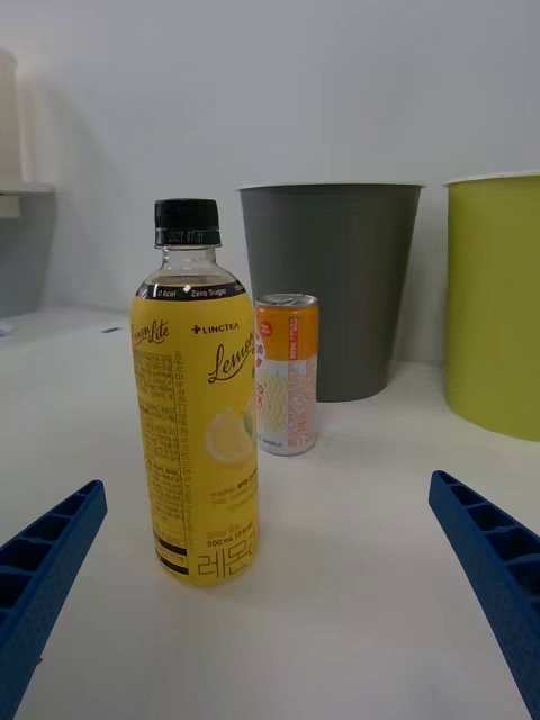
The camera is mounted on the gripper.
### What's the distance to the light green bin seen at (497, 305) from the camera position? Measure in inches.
15.3 in

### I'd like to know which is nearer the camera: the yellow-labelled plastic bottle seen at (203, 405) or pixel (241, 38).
the yellow-labelled plastic bottle seen at (203, 405)

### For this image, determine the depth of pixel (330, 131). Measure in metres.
0.602 m

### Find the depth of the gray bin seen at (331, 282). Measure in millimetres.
443 mm

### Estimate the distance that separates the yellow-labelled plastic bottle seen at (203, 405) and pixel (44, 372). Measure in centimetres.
46.7 cm

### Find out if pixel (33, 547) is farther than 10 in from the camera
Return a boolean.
false

